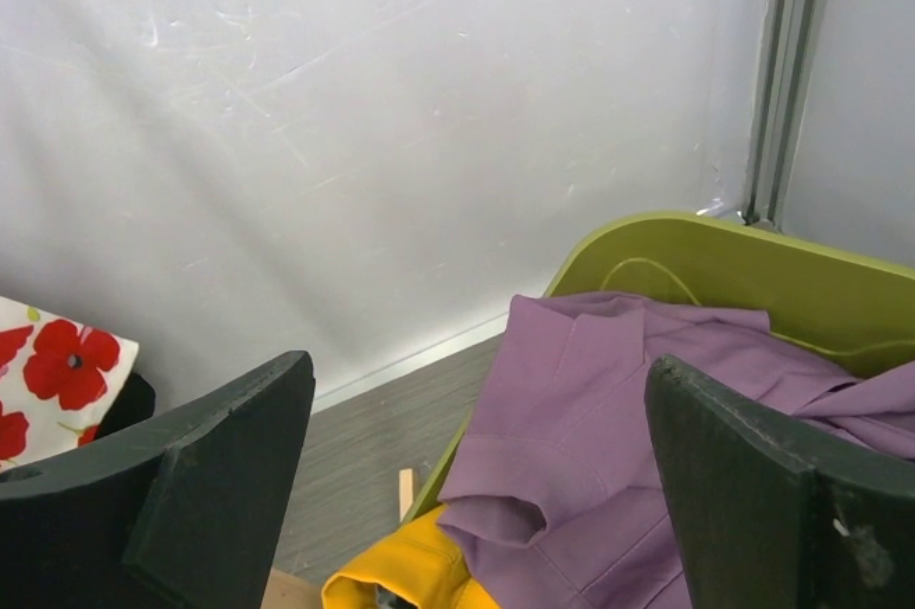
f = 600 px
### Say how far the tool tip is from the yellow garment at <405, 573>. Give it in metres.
Roughly 0.208 metres.

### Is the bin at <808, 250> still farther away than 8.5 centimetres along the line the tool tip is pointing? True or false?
true

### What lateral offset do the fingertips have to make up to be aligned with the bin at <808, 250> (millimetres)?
Just about 220 millimetres right.

